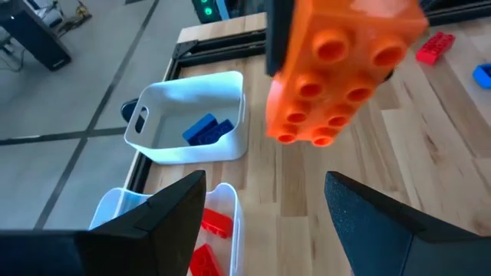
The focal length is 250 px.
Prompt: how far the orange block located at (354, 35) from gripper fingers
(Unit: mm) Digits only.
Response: 66

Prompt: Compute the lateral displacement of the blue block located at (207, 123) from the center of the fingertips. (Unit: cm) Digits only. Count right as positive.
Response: -8.0

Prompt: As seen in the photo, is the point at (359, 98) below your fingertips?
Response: no

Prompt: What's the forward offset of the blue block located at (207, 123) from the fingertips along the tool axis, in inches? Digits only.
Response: 12.6

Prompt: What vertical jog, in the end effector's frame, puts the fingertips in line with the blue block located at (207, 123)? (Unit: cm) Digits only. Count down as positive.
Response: 6.4

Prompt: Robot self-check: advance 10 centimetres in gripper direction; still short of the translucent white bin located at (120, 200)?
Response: yes

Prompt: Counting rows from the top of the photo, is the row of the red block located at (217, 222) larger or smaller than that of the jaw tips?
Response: larger

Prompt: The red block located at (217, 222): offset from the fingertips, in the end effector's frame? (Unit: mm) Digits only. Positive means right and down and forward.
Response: (-50, 160, 175)

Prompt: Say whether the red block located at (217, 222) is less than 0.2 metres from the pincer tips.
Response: no

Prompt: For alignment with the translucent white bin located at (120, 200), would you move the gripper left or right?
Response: left

